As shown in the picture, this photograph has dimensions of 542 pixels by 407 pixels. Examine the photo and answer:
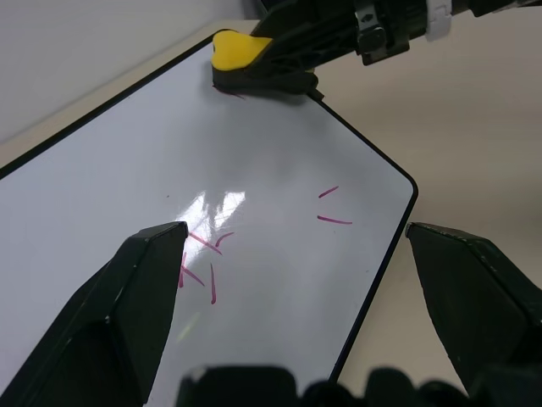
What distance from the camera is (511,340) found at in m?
0.062

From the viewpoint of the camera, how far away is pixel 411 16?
0.565 ft

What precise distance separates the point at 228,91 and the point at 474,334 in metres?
0.220

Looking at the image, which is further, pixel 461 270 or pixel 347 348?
pixel 347 348

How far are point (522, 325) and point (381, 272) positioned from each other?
16.8 centimetres

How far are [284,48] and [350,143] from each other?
98 mm

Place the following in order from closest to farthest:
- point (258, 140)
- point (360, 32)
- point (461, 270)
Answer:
1. point (461, 270)
2. point (360, 32)
3. point (258, 140)

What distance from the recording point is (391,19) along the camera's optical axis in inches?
6.82

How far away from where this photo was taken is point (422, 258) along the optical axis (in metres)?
0.095

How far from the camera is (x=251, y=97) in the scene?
24.9 cm

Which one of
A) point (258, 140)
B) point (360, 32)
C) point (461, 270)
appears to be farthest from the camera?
point (258, 140)

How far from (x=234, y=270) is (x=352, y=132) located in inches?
5.81

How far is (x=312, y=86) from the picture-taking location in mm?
260

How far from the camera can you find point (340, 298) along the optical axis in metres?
0.208

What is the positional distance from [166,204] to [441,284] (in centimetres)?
15.4

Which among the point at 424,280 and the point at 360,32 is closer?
the point at 424,280

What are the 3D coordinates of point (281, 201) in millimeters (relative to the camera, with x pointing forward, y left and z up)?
(225, -7, 2)

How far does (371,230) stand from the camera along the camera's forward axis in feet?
0.776

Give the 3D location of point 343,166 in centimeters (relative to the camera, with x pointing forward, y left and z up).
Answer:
(25.1, -5.4, 2.9)

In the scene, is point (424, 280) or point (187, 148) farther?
point (187, 148)

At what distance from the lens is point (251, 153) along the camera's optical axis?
0.231m

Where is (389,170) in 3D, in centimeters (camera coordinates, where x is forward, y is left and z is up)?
(26.3, -9.2, 2.7)

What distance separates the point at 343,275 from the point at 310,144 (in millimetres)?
98
